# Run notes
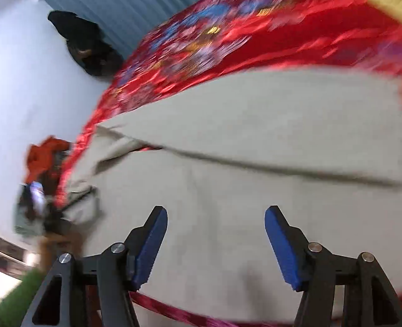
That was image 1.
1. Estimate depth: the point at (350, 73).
0.6 feet.
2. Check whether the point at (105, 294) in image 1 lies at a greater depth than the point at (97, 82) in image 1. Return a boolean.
False
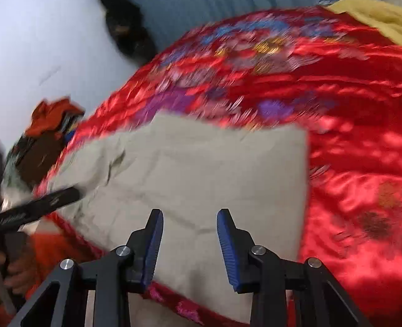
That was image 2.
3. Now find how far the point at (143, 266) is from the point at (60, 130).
5.5 feet.
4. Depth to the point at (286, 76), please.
1.1 feet.
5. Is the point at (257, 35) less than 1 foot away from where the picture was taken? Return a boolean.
False
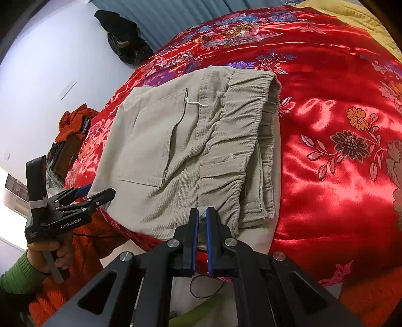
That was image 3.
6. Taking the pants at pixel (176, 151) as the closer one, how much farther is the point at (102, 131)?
0.9 feet.
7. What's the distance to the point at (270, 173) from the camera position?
0.4 feet.
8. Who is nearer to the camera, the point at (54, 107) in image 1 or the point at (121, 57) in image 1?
The point at (54, 107) in image 1.
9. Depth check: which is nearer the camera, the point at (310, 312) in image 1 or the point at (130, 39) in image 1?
The point at (310, 312) in image 1.
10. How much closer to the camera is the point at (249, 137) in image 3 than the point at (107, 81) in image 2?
6.6 feet.
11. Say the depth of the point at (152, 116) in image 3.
0.6 feet.
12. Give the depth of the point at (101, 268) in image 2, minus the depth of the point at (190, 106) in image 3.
-0.3 feet.
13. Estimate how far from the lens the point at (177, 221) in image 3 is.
0.4 feet.
